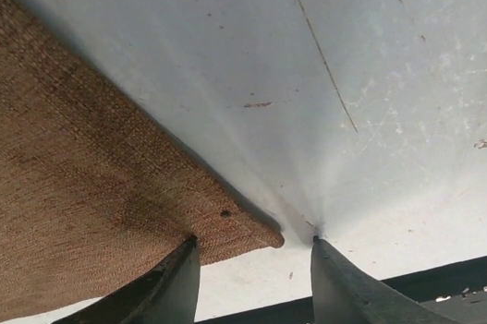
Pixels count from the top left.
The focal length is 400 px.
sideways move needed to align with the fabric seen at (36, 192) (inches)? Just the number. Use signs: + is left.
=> 2.7
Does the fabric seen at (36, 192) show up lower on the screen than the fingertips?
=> no
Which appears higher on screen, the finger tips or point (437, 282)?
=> the finger tips
